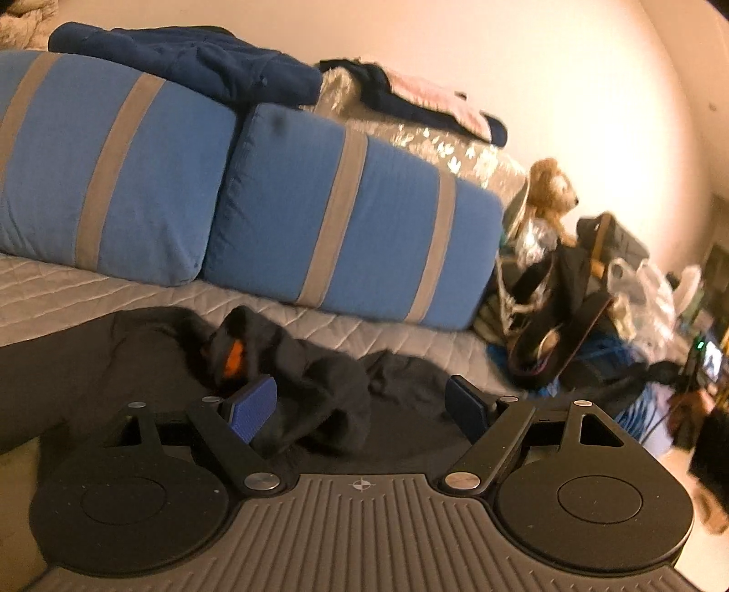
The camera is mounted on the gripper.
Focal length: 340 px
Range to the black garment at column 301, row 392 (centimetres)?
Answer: 31.4 centimetres
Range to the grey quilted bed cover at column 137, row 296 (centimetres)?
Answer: 41.3 centimetres
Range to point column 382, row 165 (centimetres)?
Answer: 56.0 centimetres
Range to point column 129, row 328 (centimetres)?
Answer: 32.5 centimetres
